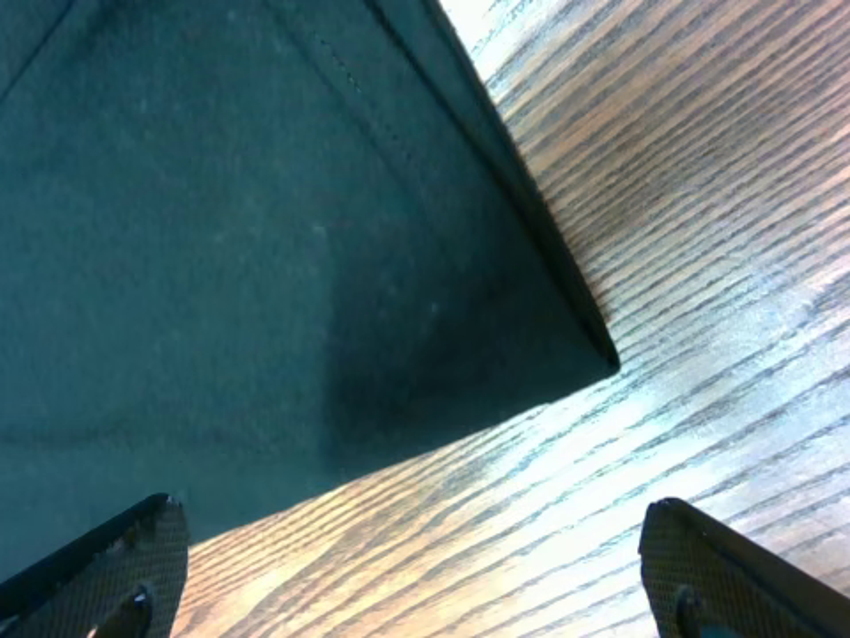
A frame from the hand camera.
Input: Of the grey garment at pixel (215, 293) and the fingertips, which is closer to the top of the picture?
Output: the grey garment at pixel (215, 293)
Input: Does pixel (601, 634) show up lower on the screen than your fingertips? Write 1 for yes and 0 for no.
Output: 1
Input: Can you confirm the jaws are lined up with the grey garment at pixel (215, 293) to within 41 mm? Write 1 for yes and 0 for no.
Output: 0
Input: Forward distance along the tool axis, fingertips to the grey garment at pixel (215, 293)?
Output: 0.074 m
